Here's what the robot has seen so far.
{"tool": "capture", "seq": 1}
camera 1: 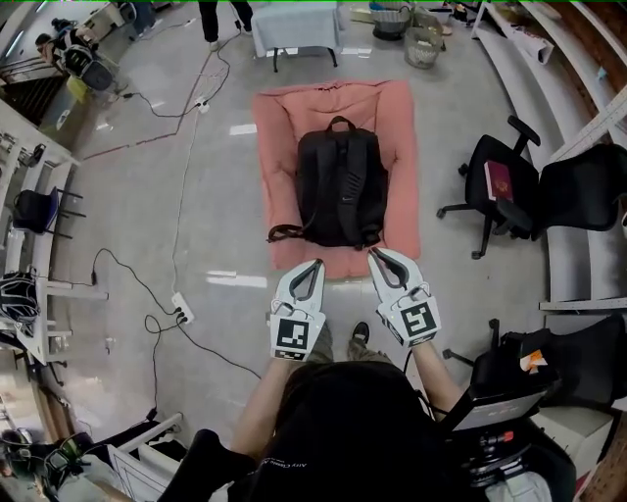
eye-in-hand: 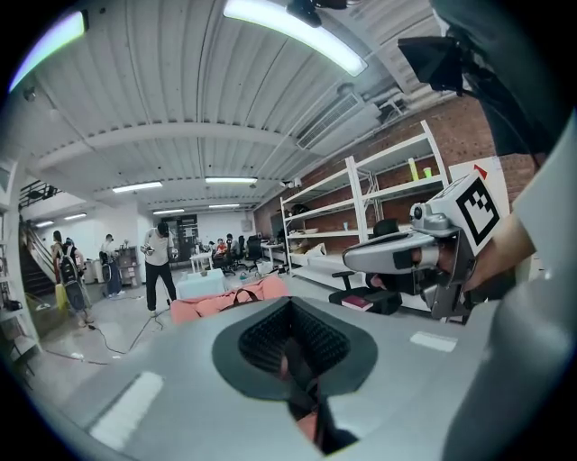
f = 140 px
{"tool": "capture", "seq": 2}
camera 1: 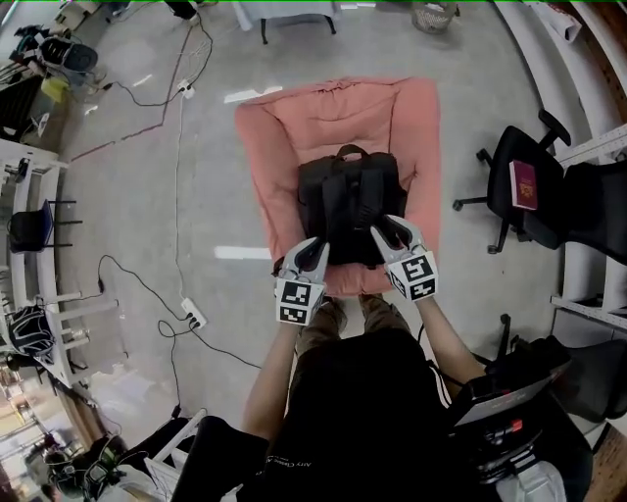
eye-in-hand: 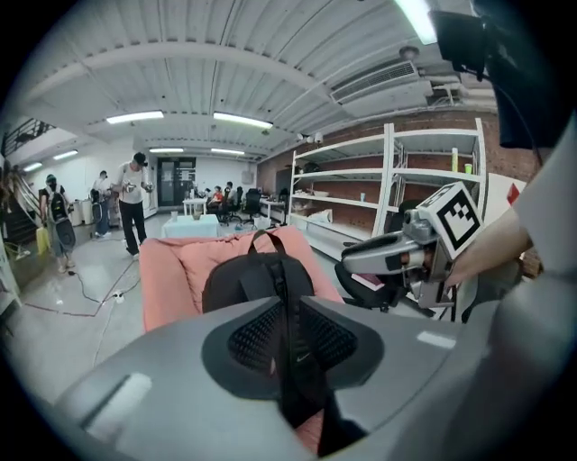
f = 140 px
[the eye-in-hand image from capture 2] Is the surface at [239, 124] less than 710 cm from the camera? yes
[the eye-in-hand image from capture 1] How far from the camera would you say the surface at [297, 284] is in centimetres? About 285 cm.
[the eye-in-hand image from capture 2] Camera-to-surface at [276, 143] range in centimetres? 455 cm.
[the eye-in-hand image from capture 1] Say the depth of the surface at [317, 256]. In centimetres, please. The camera is 248 cm from the surface at [317, 256].
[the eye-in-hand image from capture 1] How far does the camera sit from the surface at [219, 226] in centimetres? 573 cm or so.
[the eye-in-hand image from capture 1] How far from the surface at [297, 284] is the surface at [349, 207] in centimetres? Around 194 cm, point to point.
